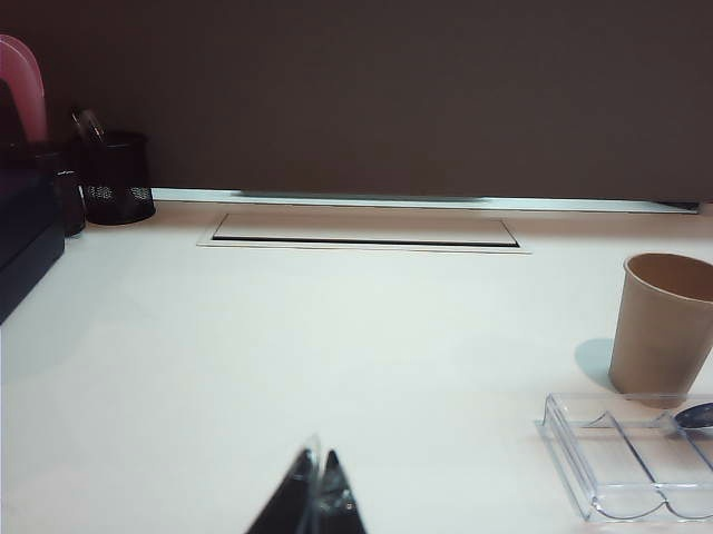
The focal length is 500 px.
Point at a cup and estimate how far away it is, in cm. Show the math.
Location: (664, 328)
Edge pixels: (656, 393), (675, 254)
Span in the image = √((675 - 656)² + (393 - 254)²) = 140 px
Physical span ≈ 10.3 cm
Distance from the camera = focal length · physical span / span in the image = 500 · 10.3 / 140 = 36.8 cm
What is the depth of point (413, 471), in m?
0.301
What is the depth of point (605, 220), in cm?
70.6
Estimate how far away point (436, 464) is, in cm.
30.6
